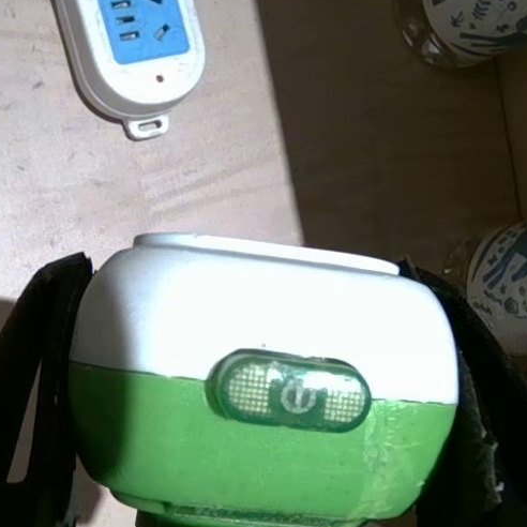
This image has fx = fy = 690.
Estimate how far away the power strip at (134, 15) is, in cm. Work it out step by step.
Real span ≈ 5.6 cm
Edge pixels: (62, 35), (193, 0)
Span in the image = √((193 − 62)² + (35 − 0)²) = 136 px
Depth = focal length × real span ÷ span in the image = 690 × 5.6 ÷ 136 = 28.4 cm
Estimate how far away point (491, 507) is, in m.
0.071
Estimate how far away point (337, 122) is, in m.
0.352
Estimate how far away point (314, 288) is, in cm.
7.9
